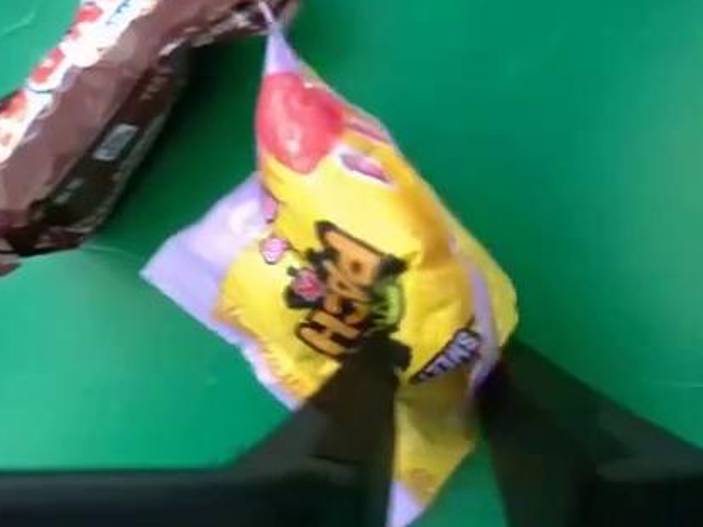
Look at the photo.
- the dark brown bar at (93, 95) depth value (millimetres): 105
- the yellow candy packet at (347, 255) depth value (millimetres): 84
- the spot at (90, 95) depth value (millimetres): 105
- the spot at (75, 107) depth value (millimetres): 106
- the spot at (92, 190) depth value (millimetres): 117
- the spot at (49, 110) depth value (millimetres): 106
